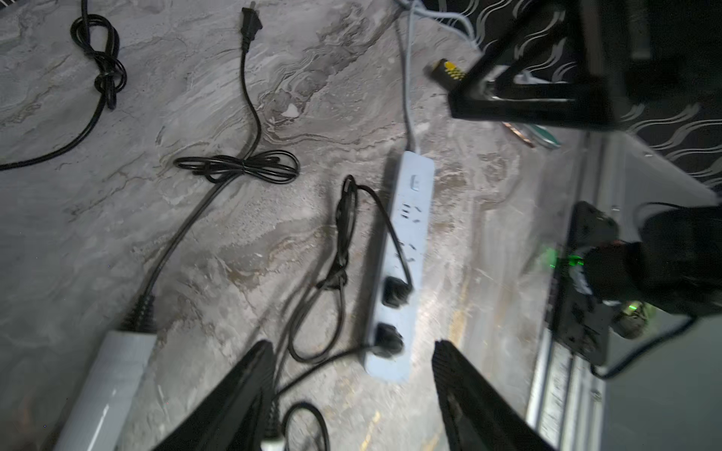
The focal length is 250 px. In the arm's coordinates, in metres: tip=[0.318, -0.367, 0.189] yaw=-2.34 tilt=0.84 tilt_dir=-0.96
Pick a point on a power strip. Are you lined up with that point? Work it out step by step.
Power strip: at (410, 210)
Spot straight below the gripper: (319, 327)
Gap right in the image ≈ 0.094 m
Gap up in the image ≈ 0.114 m
Image right, in the arm's axes = (cos(yaw), sin(yaw)) = (cos(-2.34), sin(-2.34)) = (-0.696, -0.718)
Image up, in the arm's axes = (-sin(yaw), cos(yaw)) = (0.718, -0.696)
Move = gap right × image right + gap up × image up = 0.094 × (-0.696, -0.718) + 0.114 × (0.718, -0.696) = (0.016, -0.147) m
Target = tip + move = (0.318, -0.367) + (0.016, -0.147) = (0.334, -0.514) m
Length of the move = √(0.016² + (-0.147)²) = 0.148 m
Lined up (within 0.02 m)? 0.148 ≥ 0.02, so no
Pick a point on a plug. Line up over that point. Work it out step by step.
Plug: at (397, 290)
Spot straight below the gripper: (319, 327)
Gap right in the image ≈ 0.066 m
Gap up in the image ≈ 0.032 m
Image right, in the arm's axes = (cos(yaw), sin(yaw)) = (cos(-2.34), sin(-2.34)) = (-0.696, -0.718)
Image up, in the arm's axes = (-sin(yaw), cos(yaw)) = (0.718, -0.696)
Move = gap right × image right + gap up × image up = 0.066 × (-0.696, -0.718) + 0.032 × (0.718, -0.696) = (-0.023, -0.070) m
Target = tip + move = (0.318, -0.367) + (-0.023, -0.070) = (0.295, -0.437) m
Length of the move = √((-0.023)² + (-0.070)²) = 0.074 m
Lined up already (within 0.02 m)? 0.074 ≥ 0.02, so no
